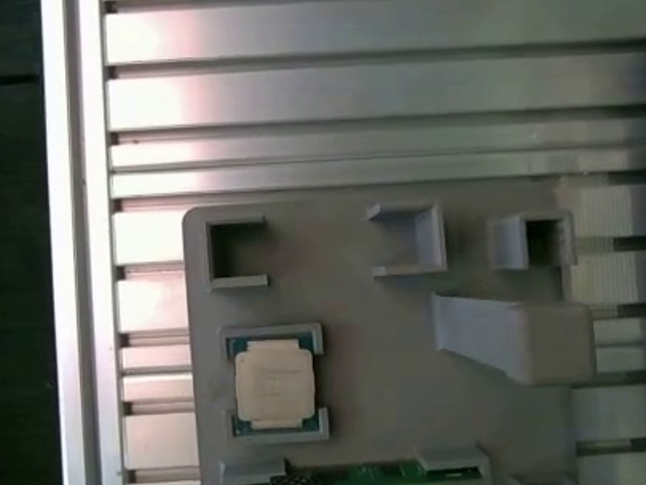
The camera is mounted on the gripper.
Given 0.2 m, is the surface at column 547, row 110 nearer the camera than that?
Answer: No.
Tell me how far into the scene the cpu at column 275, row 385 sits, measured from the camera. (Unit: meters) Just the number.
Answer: 0.347
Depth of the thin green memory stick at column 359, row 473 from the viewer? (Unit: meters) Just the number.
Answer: 0.354
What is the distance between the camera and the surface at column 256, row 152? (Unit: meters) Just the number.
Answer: 0.375
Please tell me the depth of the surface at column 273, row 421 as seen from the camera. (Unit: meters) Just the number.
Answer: 0.347
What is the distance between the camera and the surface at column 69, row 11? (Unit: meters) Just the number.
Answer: 0.370
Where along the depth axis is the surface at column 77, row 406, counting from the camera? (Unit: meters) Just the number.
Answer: 0.357
